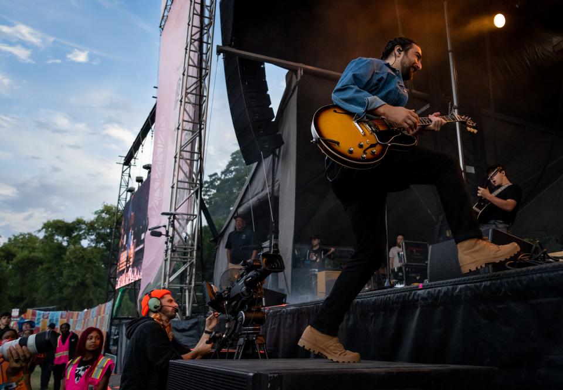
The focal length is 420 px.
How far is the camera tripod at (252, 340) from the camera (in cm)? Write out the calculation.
Opposite edges: (234, 354), (267, 354)
Physical size ≈ 23.4 cm
Size in pixels = 267 - 234 = 33 px
Distance = focal length × physical size / size in pixels = 420 × 23.4 / 33 = 297.8 cm
